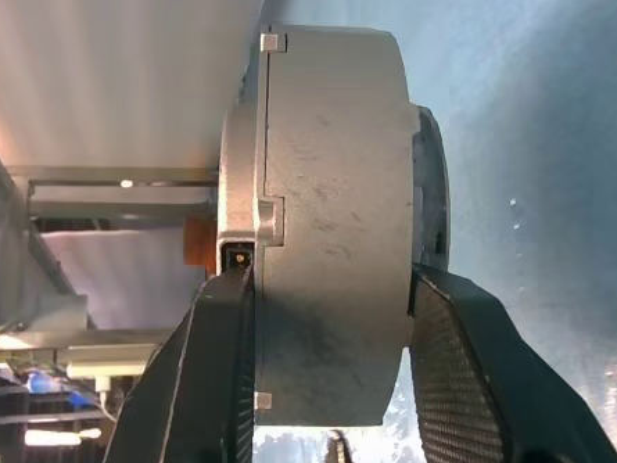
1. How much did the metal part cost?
The photo can't show that.
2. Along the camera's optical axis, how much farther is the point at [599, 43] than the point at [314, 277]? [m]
0.073
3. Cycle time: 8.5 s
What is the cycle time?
8.5 s
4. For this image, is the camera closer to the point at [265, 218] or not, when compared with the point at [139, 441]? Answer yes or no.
no
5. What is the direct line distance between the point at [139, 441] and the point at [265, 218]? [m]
0.039
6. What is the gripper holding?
A grey metal part.
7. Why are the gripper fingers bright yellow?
They aren't yellow; they're black.
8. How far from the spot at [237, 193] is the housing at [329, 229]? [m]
0.020
